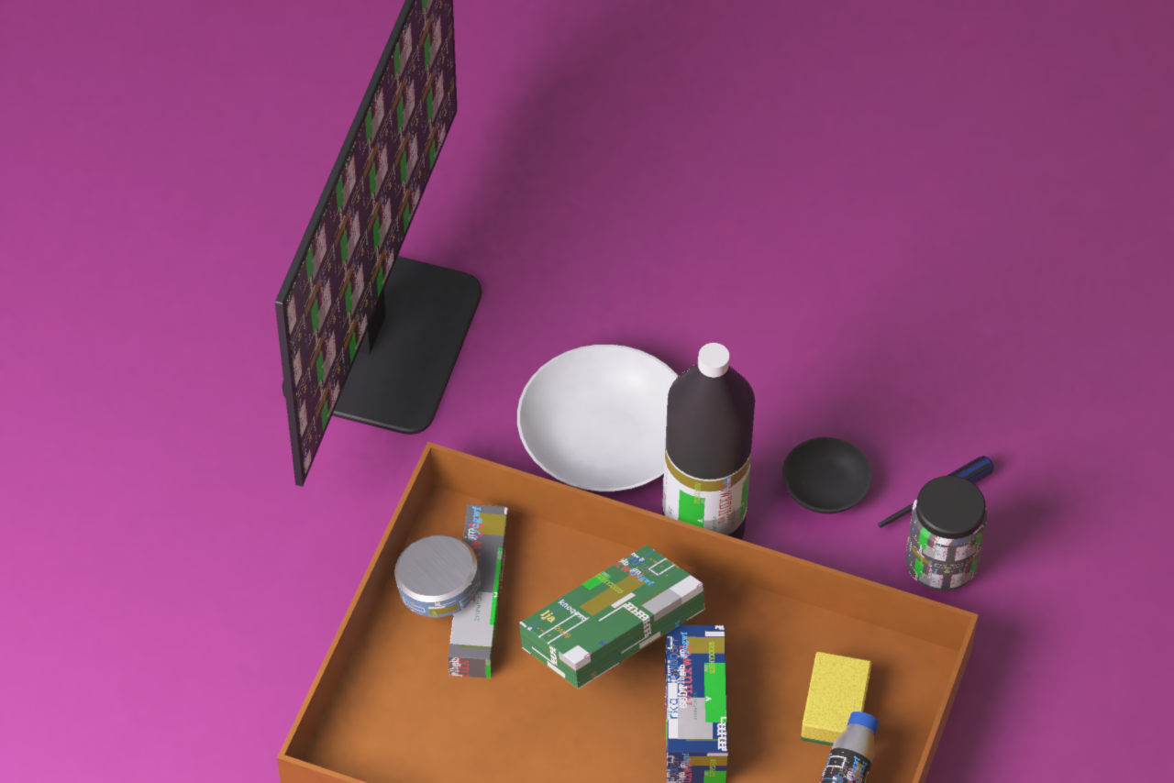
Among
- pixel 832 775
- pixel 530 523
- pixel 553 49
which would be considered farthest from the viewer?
pixel 553 49

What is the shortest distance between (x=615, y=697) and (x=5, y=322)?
32.08 inches

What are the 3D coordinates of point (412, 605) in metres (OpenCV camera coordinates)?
(-0.178, 0.218, 3.610)

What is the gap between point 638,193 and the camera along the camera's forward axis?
3.984 metres

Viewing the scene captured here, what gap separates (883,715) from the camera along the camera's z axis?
11.818 feet

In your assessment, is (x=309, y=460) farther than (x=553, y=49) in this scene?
No

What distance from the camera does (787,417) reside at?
3813 mm

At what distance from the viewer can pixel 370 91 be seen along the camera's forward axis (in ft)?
11.586

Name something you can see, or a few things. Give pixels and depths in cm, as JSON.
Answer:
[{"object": "bowl", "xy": [826, 475], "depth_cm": 376.6}, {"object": "box", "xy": [696, 704], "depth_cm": 353.1}]

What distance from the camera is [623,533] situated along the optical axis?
145.55 inches

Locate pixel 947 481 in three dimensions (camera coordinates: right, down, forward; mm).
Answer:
(370, 93, 3630)

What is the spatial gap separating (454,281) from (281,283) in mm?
192

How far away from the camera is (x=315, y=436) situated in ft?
11.955

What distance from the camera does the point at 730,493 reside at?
3.615m

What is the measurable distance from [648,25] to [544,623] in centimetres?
88.4

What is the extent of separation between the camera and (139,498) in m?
3.749

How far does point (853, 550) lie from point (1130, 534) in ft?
0.962

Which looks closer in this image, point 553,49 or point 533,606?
point 533,606
